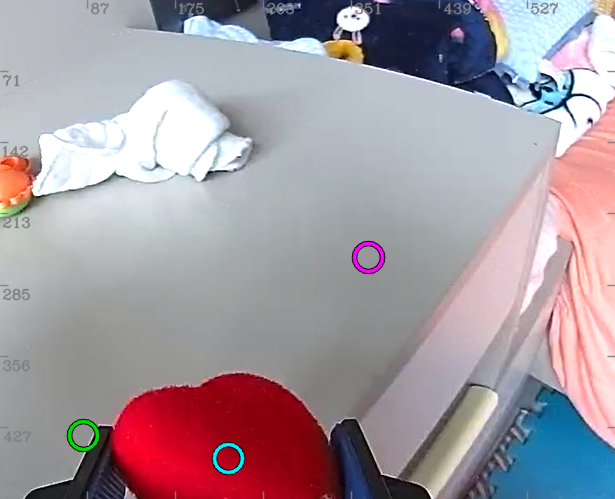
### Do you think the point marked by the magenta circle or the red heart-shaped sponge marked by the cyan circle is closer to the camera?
the red heart-shaped sponge marked by the cyan circle

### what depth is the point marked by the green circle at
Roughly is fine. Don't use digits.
two hundred fifteen millimetres

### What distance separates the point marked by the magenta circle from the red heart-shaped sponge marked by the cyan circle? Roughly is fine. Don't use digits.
one hundred eighty-nine millimetres

